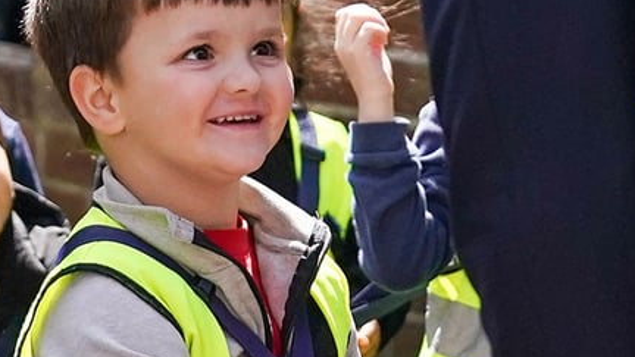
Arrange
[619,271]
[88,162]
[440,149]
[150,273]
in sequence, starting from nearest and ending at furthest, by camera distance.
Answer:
[619,271], [150,273], [440,149], [88,162]

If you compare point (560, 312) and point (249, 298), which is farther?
point (249, 298)

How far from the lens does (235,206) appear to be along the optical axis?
17.2 ft

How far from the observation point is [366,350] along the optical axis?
7.22m

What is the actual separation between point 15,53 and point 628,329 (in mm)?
6797

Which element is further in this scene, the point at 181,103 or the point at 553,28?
the point at 181,103

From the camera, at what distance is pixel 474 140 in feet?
10.5

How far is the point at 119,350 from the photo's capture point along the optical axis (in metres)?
4.69

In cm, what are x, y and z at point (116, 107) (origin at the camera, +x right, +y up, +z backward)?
(-26, 9, -520)

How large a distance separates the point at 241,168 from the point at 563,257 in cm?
198

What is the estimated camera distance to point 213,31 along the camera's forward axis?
512cm

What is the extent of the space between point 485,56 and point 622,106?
0.39 feet

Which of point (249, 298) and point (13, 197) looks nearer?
point (249, 298)

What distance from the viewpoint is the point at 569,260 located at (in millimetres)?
3104

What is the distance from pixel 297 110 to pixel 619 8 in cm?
392

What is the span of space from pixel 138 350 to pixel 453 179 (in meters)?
1.48

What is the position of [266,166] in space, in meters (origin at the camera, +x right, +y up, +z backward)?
(-0.08, 0.02, -6.74)

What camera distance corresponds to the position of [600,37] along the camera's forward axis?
10.3 ft

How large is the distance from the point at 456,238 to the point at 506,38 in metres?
0.20

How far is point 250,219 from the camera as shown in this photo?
17.4 ft

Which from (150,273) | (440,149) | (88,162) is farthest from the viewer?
(88,162)

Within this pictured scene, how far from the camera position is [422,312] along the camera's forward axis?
8905mm

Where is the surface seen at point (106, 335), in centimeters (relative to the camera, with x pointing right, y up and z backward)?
(-25, -18, -473)
